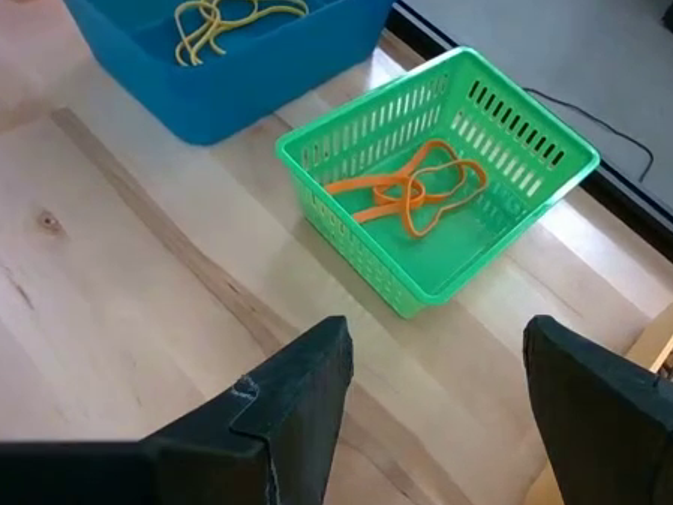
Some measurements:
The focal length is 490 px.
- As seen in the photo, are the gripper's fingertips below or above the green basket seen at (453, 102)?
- Below.
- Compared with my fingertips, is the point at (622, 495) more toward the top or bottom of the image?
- Bottom.
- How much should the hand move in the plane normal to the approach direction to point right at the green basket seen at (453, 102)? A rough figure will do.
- Right by 25 millimetres, then up by 37 millimetres.
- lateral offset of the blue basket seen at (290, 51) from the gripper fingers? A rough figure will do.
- Left by 75 millimetres.
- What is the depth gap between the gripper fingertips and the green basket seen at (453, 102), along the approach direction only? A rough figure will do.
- About 242 millimetres.
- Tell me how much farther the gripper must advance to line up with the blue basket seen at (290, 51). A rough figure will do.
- About 213 millimetres.
